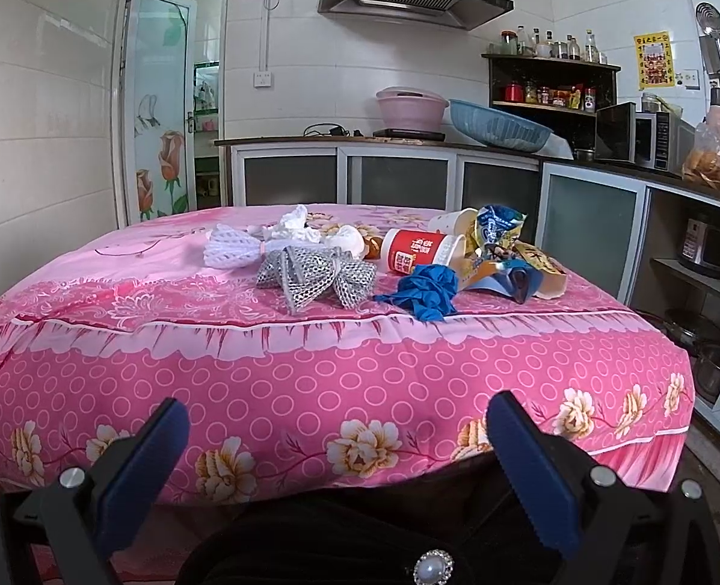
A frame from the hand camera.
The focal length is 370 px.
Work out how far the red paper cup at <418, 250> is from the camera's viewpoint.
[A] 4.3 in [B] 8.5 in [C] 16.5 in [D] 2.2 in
C
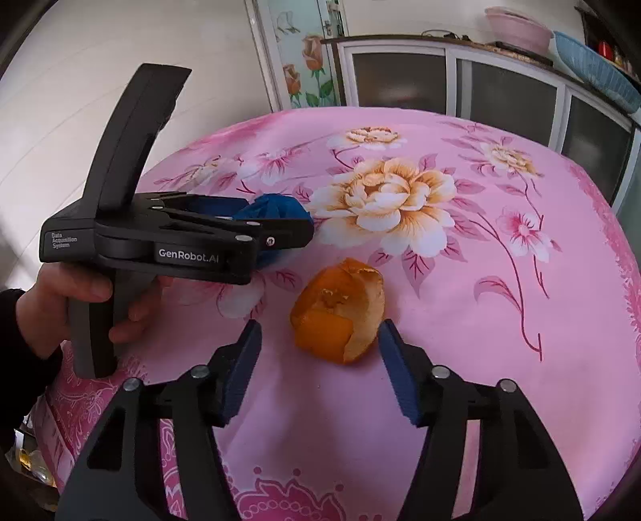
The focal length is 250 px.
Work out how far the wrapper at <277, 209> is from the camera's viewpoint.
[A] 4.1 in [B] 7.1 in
B
